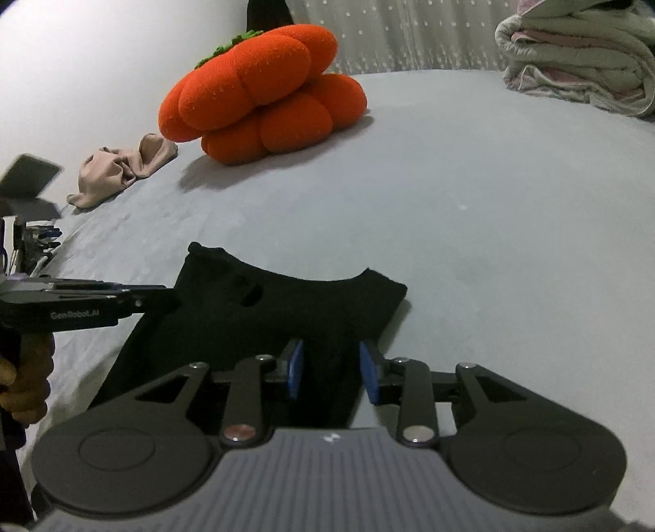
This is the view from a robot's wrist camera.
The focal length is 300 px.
Measured in 3D, the distance from the spot at [181, 102] to the spot at [299, 316] is 45.2 cm.
For the spot at [486, 454] versus the spot at [181, 102], closer to the camera is the spot at [486, 454].
Seen from the camera, the spot at [444, 86] lies at a depth of 75.2 cm.
The segment joining the spot at [352, 280] and the spot at [444, 86] has a length of 86.3 cm.
